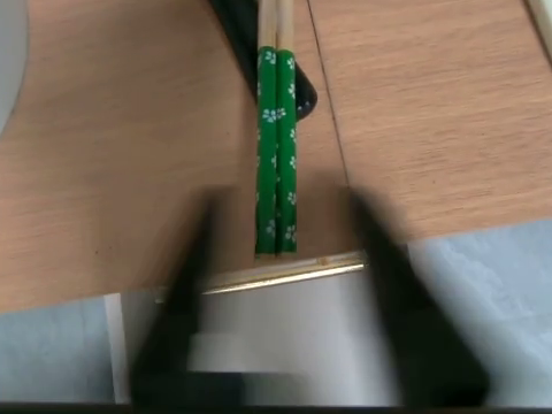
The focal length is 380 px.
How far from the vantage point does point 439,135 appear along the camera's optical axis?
0.158 m

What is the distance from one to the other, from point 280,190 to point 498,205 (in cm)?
9.3

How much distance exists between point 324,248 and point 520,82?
0.358 feet

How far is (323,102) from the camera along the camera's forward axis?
0.160 metres

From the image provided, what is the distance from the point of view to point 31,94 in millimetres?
156

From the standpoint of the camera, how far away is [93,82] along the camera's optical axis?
0.520 feet

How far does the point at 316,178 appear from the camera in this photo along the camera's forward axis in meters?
0.153

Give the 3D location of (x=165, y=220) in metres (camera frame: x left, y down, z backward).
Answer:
(0.044, 0.005, -0.148)

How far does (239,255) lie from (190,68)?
0.084 m

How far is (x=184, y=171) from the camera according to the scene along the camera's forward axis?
152 millimetres

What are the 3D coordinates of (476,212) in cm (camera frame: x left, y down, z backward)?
(-7.9, 0.2, -15.2)

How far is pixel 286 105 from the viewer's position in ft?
0.417

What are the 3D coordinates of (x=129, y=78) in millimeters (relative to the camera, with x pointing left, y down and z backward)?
(63, -55, -159)

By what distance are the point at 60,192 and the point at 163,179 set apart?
0.139 ft

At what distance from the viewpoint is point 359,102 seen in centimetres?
16.0

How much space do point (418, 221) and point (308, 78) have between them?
7.4cm

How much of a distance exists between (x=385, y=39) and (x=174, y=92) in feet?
0.312

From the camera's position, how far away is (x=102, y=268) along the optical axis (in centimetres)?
14.4
